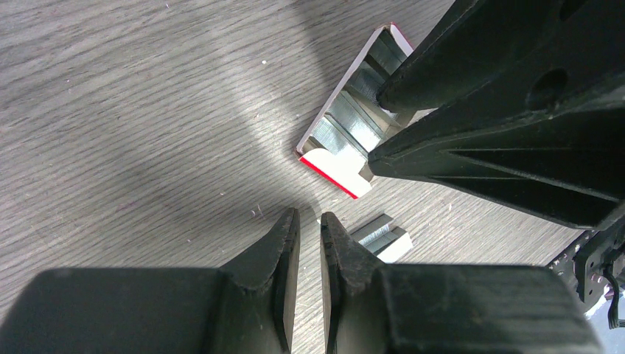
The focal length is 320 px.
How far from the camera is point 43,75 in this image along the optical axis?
3.83 inches

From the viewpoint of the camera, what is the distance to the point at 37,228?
10.7cm

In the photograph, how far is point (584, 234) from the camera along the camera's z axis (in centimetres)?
30.3

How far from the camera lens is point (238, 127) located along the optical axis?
0.129 meters

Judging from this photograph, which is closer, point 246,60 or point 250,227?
point 246,60

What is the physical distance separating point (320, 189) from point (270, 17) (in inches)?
3.06

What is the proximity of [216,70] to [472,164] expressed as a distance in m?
0.099

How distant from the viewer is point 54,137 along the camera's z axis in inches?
4.04

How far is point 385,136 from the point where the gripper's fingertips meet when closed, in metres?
0.056

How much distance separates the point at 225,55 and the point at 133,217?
71 mm

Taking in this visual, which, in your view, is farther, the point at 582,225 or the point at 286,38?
the point at 286,38

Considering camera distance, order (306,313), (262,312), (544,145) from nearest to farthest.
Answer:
1. (262,312)
2. (544,145)
3. (306,313)

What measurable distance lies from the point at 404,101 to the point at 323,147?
42mm

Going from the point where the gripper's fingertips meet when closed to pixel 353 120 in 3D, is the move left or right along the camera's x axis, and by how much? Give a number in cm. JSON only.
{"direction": "right", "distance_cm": 2.2}

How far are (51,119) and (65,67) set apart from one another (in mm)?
17

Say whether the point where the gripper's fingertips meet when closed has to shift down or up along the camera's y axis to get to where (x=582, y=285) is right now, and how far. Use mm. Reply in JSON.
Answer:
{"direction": "down", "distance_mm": 87}

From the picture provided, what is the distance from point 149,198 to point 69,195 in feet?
0.081

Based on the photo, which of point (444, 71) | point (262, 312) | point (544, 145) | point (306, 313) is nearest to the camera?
point (262, 312)

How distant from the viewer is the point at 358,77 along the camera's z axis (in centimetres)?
14.4

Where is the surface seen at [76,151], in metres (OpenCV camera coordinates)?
(-0.080, -0.009, 0.106)

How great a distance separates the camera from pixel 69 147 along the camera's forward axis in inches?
4.14

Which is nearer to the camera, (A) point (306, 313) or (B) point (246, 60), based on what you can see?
(B) point (246, 60)

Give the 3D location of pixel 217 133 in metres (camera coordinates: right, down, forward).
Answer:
(-0.038, -0.018, 0.125)

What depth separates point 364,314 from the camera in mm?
43

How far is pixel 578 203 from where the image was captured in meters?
0.102

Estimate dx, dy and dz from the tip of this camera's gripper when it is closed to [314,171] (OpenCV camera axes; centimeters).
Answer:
(0.3, -2.1, 0.1)

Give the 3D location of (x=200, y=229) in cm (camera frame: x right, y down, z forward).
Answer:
(-4.7, 2.1, 13.3)
